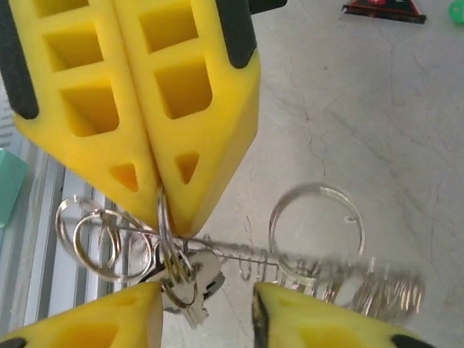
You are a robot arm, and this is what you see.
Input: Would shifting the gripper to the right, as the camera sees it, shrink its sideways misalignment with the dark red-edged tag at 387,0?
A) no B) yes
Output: B
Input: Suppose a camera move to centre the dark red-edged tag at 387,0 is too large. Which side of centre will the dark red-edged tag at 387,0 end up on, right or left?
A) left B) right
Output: A
